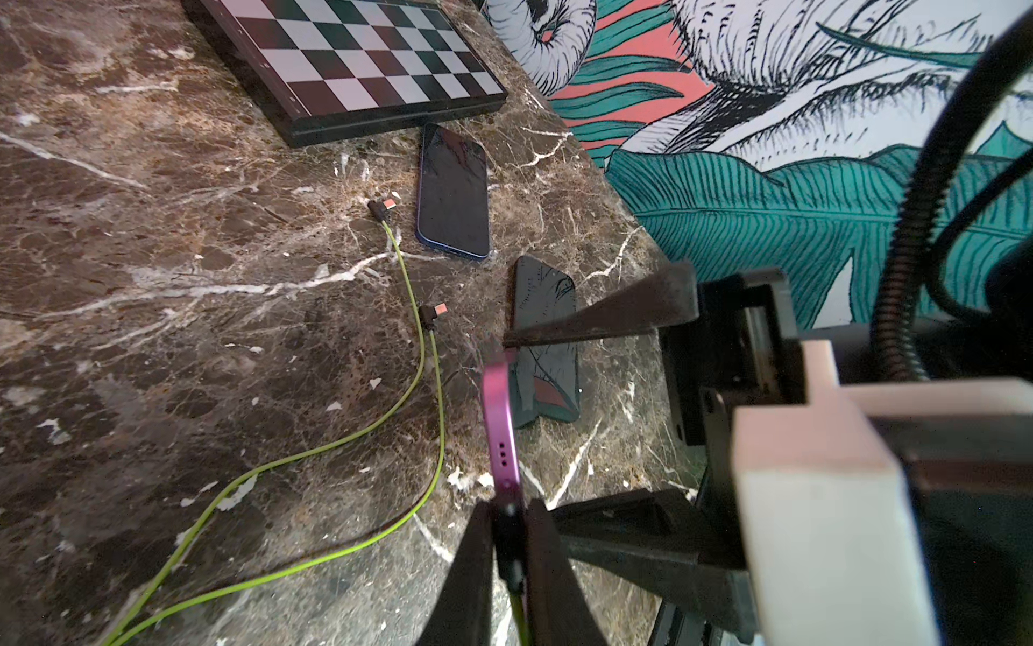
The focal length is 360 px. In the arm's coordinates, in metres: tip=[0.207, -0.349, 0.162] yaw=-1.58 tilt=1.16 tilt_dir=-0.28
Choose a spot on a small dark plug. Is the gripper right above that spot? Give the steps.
Small dark plug: pixel (508, 531)
Spot straight below the gripper: (370, 552)
Gap right in the picture ≈ -0.005 m, ignoring height (the point only appears right of the landing spot because of the viewpoint)
Gap up in the picture ≈ -0.003 m
Picture right, in the arm's axes = (cos(yaw), sin(yaw)) = (cos(-1.58), sin(-1.58)) = (-0.009, -1.000)
Picture up, in the arm's axes = (-sin(yaw), cos(yaw)) = (1.000, -0.009)
Move = gap right * picture right + gap up * picture up = -0.005 * (-0.009, -1.000) + (-0.003) * (1.000, -0.009) = (-0.003, 0.005) m
New position = tip + move = (0.207, -0.349) + (-0.003, 0.005) = (0.204, -0.344) m
Distance to move = sqrt((-0.003)^2 + 0.005^2) = 0.006 m
Lined up (within 0.02 m)? 0.006 < 0.02, so yes
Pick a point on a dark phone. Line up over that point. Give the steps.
Dark phone: pixel (542, 289)
Spot straight below the gripper: (370, 552)
Gap right in the picture ≈ 0.120 m
Gap up in the picture ≈ 0.211 m
Picture right, in the arm's axes = (cos(yaw), sin(yaw)) = (cos(-1.58), sin(-1.58)) = (-0.009, -1.000)
Picture up, in the arm's axes = (-sin(yaw), cos(yaw)) = (1.000, -0.009)
Move = gap right * picture right + gap up * picture up = 0.120 * (-0.009, -1.000) + 0.211 * (1.000, -0.009) = (0.210, -0.122) m
New position = tip + move = (0.207, -0.349) + (0.210, -0.122) = (0.417, -0.471) m
Distance to move = sqrt(0.210^2 + (-0.122)^2) = 0.243 m
Lined up to begin with (within 0.02 m)? 0.243 >= 0.02, so no
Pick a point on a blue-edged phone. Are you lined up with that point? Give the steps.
Blue-edged phone: pixel (453, 189)
Spot straight below the gripper: (370, 552)
Gap right in the picture ≈ 0.016 m
Gap up in the picture ≈ 0.282 m
Picture right, in the arm's axes = (cos(yaw), sin(yaw)) = (cos(-1.58), sin(-1.58)) = (-0.009, -1.000)
Picture up, in the arm's axes = (-sin(yaw), cos(yaw)) = (1.000, -0.009)
Move = gap right * picture right + gap up * picture up = 0.016 * (-0.009, -1.000) + 0.282 * (1.000, -0.009) = (0.282, -0.019) m
New position = tip + move = (0.207, -0.349) + (0.282, -0.019) = (0.489, -0.368) m
Distance to move = sqrt(0.282^2 + (-0.019)^2) = 0.283 m
Lined up (within 0.02 m)? 0.283 >= 0.02, so no
